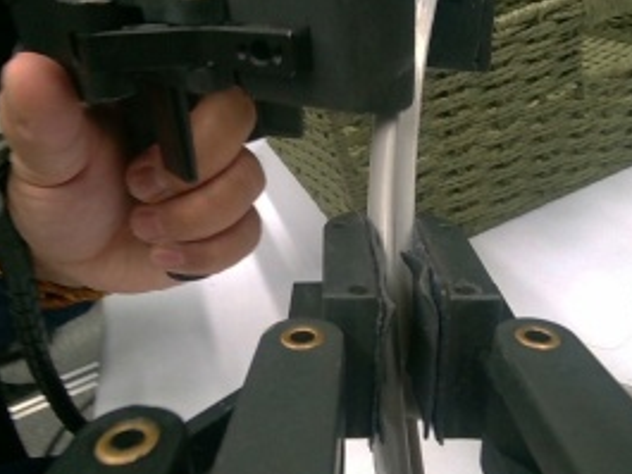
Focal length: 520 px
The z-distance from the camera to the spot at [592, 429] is 49 mm.
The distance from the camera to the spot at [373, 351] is 73 mm.
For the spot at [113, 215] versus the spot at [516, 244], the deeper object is the spot at [516, 244].
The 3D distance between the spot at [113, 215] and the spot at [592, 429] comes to 170 mm.
